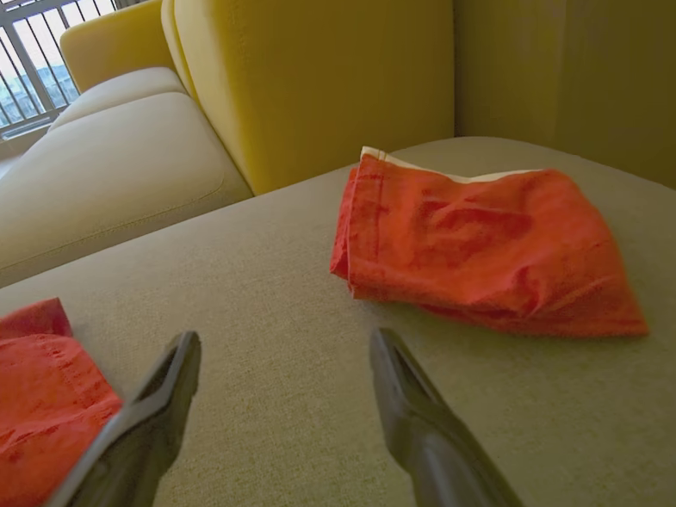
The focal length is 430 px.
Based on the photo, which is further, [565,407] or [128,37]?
[128,37]

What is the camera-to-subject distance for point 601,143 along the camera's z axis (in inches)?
17.99

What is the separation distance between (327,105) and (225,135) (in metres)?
0.243

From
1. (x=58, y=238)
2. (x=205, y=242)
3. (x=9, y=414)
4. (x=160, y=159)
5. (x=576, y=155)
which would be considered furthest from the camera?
(x=160, y=159)

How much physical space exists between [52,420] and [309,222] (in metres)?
0.242

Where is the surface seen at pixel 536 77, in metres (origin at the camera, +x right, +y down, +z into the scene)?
(0.187, -0.168, 0.438)

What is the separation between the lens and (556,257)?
0.233 meters

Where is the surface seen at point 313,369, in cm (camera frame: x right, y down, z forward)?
(-1.3, 6.3, 22.9)

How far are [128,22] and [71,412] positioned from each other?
233.8 cm

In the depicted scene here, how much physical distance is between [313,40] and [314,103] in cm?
6.8

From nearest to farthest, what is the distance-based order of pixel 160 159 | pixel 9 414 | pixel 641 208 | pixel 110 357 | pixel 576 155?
pixel 9 414, pixel 110 357, pixel 641 208, pixel 576 155, pixel 160 159

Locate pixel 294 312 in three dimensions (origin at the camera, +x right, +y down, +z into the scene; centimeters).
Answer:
(-2.8, 3.7, 27.1)

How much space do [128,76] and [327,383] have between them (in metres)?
2.076

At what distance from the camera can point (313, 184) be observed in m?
0.444

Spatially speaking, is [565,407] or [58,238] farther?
[58,238]

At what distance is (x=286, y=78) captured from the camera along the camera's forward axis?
0.493 m

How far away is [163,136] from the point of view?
834 mm

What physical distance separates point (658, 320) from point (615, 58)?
0.957ft

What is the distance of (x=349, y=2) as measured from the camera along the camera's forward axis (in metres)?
0.462

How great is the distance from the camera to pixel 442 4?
48.6cm

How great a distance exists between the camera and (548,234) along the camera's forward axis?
25.7cm

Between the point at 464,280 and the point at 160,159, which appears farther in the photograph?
the point at 160,159

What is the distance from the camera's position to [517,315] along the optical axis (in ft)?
0.716
